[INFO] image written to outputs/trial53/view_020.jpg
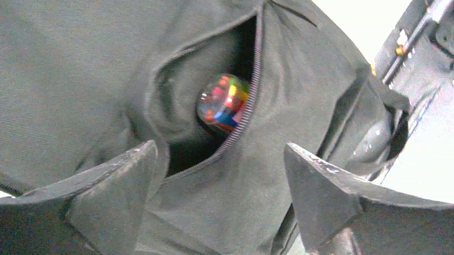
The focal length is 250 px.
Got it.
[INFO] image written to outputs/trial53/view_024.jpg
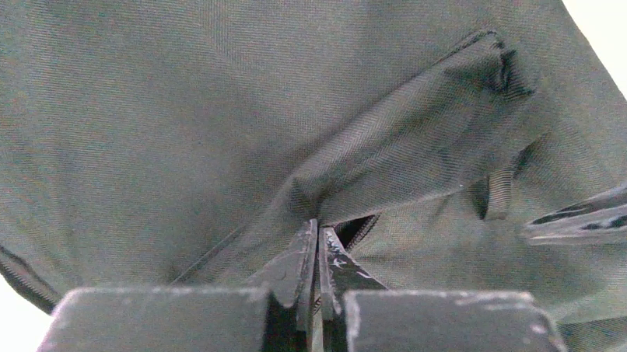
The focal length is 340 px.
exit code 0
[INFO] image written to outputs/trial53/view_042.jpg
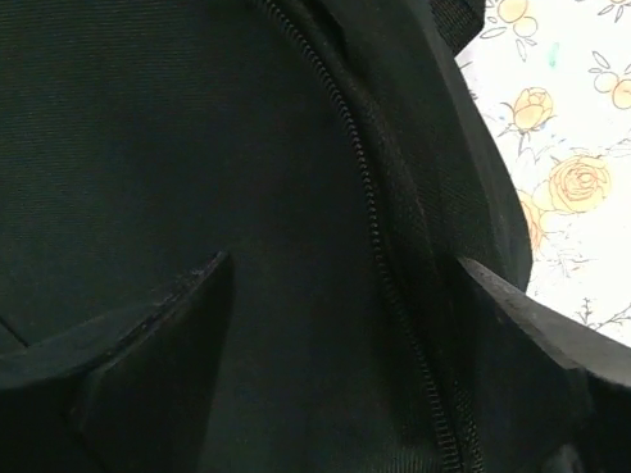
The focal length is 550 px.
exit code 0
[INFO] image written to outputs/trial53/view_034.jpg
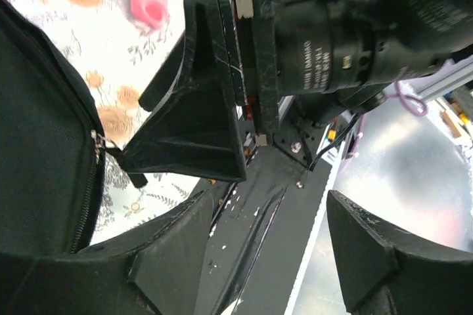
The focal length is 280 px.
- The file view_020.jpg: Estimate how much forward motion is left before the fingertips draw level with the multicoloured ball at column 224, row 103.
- About 47 millimetres.
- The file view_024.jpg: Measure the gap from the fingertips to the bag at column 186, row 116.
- About 84 millimetres from the bag at column 186, row 116.
